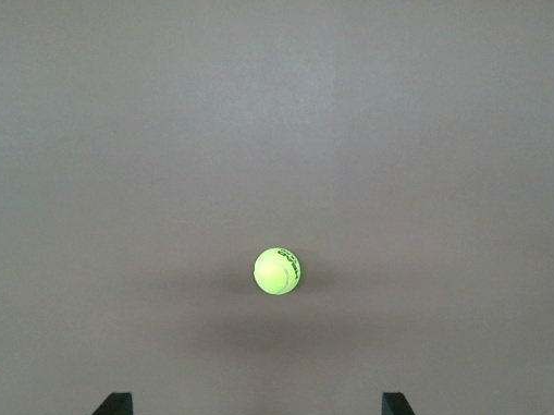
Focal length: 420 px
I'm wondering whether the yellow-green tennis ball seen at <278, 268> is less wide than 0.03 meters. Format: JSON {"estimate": false}
